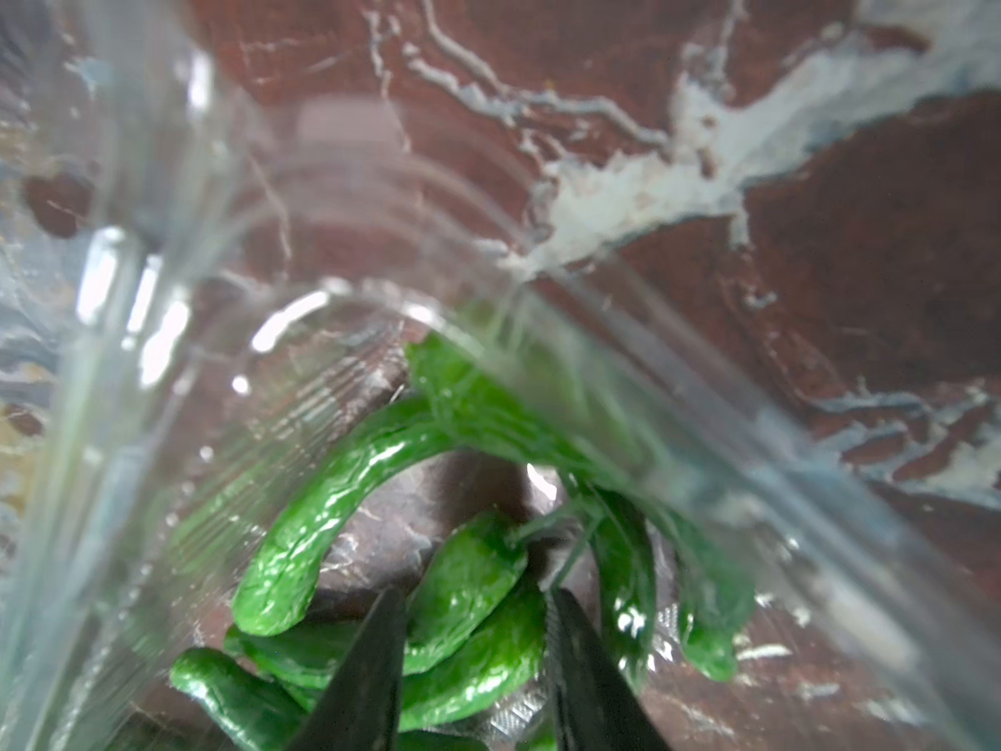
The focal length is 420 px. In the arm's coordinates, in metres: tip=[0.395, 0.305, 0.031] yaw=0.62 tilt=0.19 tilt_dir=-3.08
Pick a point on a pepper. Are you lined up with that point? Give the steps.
Pepper: at (399, 436)
Where the gripper would land: (479, 599)
Error right in the image ≈ -0.019 m
Error up in the image ≈ 0.035 m
Image right, in the arm's axes = (cos(yaw), sin(yaw)) = (cos(0.62), sin(0.62)) = (0.814, 0.581)
Image up, in the arm's axes = (-sin(yaw), cos(yaw)) = (-0.581, 0.814)
Move = error right × image right + error up × image up = -0.019 × (0.814, 0.581) + 0.035 × (-0.581, 0.814) = (-0.036, 0.017) m
Goal = tip + move = (0.395, 0.305) + (-0.036, 0.017) = (0.359, 0.322) m
Distance to move = √((-0.036)² + 0.017²) = 0.040 m
Lined up (within 0.02 m)? 0.040 ≥ 0.02, so no
